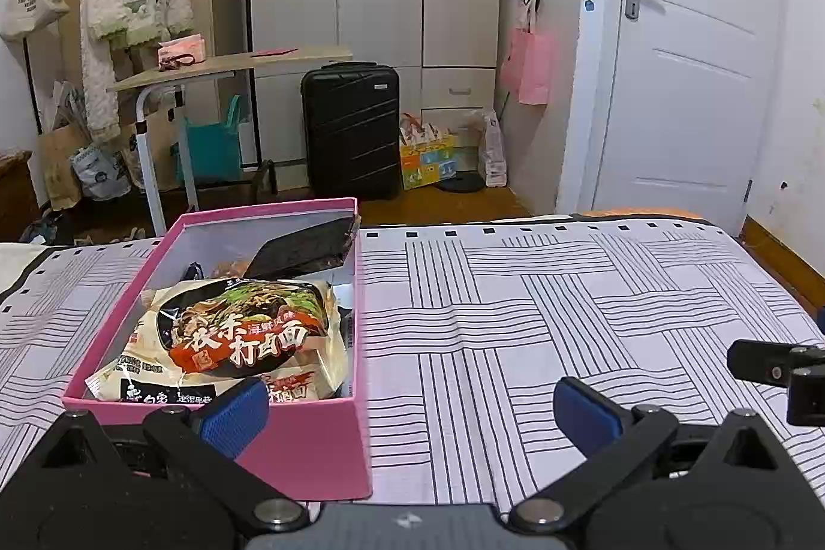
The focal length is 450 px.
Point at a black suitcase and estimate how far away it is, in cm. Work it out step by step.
Position in the image: (350, 129)
Opposite edges: (305, 132), (400, 130)
Size in the image = √((400 - 305)² + (132 - 130)²) = 95 px
True size ≈ 35.3 cm
Distance from the camera = focal length × true size / size in the image = 450 × 35.3 / 95 = 167.2 cm
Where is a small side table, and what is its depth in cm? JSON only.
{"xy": [233, 66], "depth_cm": 84.4}
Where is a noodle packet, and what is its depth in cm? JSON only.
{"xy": [245, 339], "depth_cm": 26.7}
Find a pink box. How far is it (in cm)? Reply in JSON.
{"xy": [305, 447], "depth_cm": 24.8}
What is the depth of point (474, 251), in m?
0.58
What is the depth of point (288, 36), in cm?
150.1
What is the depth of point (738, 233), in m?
1.58
